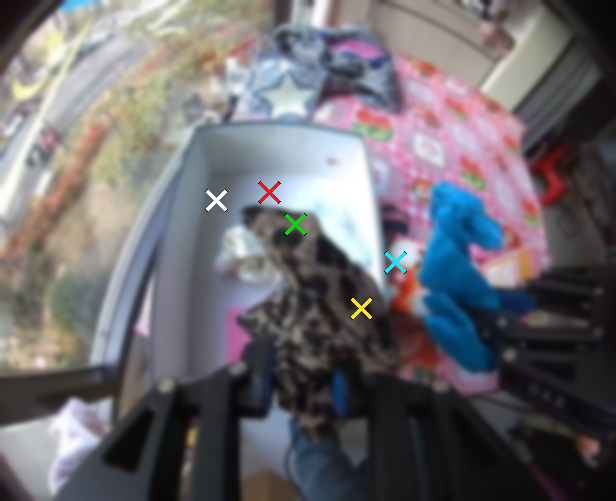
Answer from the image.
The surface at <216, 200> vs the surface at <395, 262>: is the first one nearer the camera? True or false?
false

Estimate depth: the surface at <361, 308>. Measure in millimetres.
80 millimeters

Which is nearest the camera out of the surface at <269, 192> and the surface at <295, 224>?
the surface at <295, 224>

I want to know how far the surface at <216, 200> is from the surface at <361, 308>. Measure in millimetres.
282 millimeters

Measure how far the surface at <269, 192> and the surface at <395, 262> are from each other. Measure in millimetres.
189 millimeters

